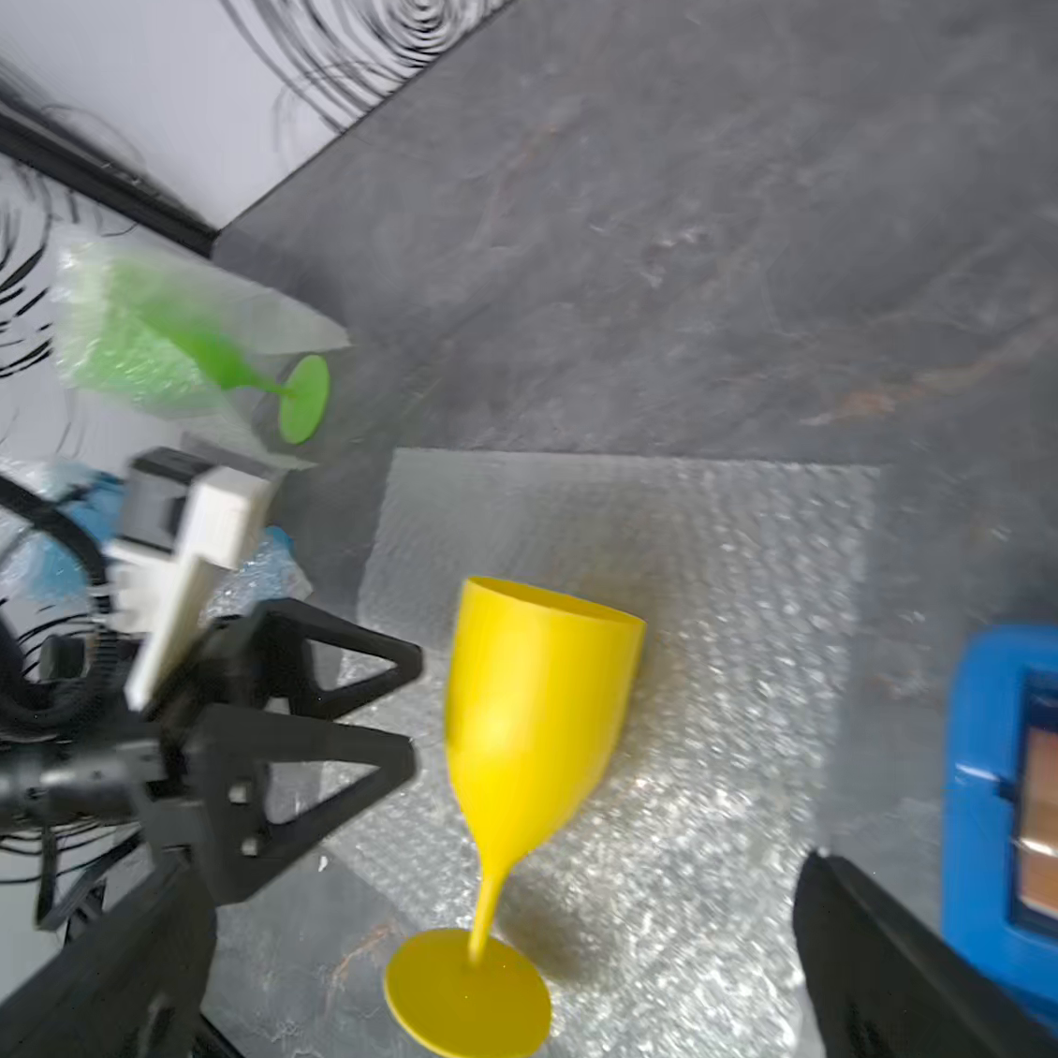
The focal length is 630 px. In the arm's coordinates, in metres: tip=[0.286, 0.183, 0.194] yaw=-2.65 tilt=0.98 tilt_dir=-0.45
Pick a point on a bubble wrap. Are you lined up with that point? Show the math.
Bubble wrap: pixel (648, 906)
Spot straight below the gripper: (844, 795)
Offset right in the picture ≈ -0.084 m
Offset up in the picture ≈ -0.048 m
Picture right, in the arm's axes = (cos(yaw), sin(yaw)) = (cos(-2.65), sin(-2.65)) = (-0.882, -0.472)
Picture up, in the arm's axes = (-sin(yaw), cos(yaw)) = (0.472, -0.882)
Move = offset right × picture right + offset up × picture up = -0.084 × (-0.882, -0.472) + (-0.048) × (0.472, -0.882) = (0.051, 0.082) m
Goal = tip + move = (0.286, 0.183) + (0.051, 0.082) = (0.337, 0.265) m
Distance to move = √(0.051² + 0.082²) = 0.097 m
Lined up (within 0.02 m)? 0.097 ≥ 0.02, so no
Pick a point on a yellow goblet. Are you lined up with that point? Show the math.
Yellow goblet: pixel (542, 649)
Spot straight below the gripper: (844, 795)
Offset right in the picture ≈ -0.086 m
Offset up in the picture ≈ 0.048 m
Picture right, in the arm's axes = (cos(yaw), sin(yaw)) = (cos(-2.65), sin(-2.65)) = (-0.882, -0.472)
Picture up, in the arm's axes = (-sin(yaw), cos(yaw)) = (0.472, -0.882)
Move = offset right × picture right + offset up × picture up = -0.086 × (-0.882, -0.472) + 0.048 × (0.472, -0.882) = (0.099, -0.002) m
Goal = tip + move = (0.286, 0.183) + (0.099, -0.002) = (0.385, 0.181) m
Distance to move = √(0.099² + (-0.002)²) = 0.099 m
Lined up (within 0.02 m)? 0.099 ≥ 0.02, so no
